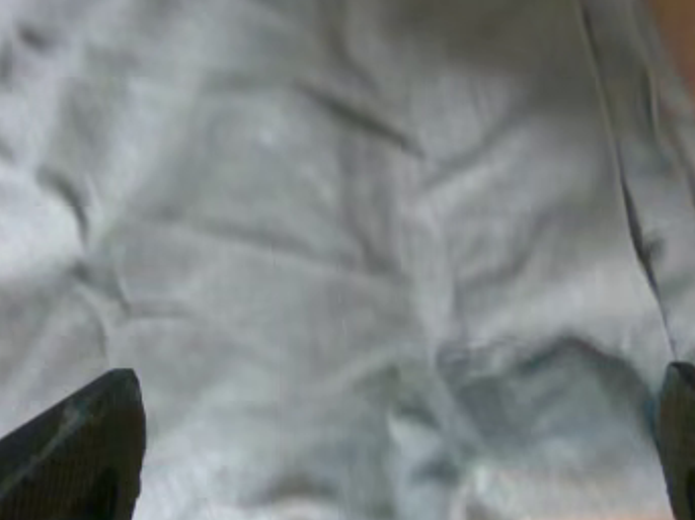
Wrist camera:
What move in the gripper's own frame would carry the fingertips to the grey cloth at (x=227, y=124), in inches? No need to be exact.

Head 2 in to the left, 0 in up and 5 in forward.

